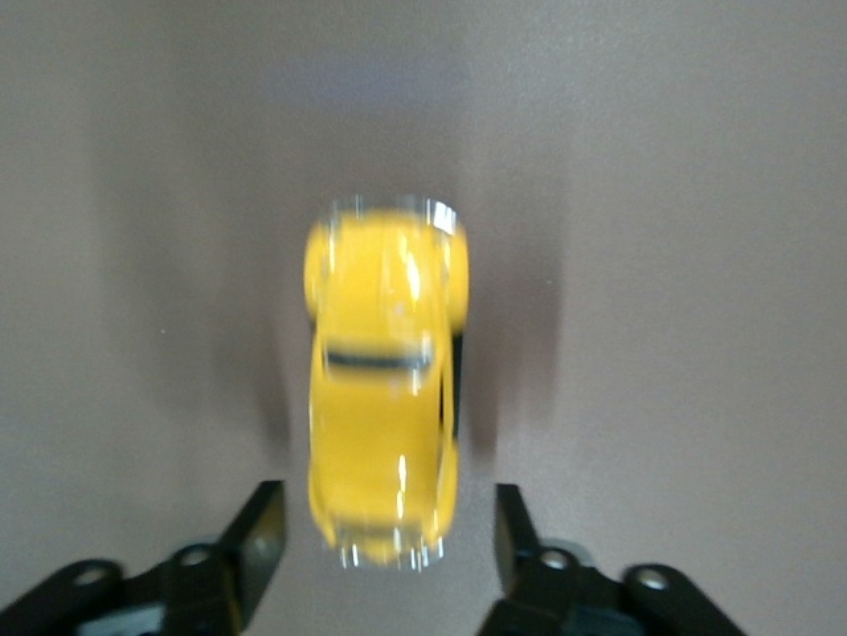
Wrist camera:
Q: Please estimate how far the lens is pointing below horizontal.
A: Roughly 80 degrees.
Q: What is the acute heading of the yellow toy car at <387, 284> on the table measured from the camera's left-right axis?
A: Roughly 90 degrees.
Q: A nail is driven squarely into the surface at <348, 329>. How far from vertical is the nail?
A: Roughly 14 degrees.
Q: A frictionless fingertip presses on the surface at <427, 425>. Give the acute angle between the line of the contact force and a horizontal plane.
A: Roughly 62 degrees.
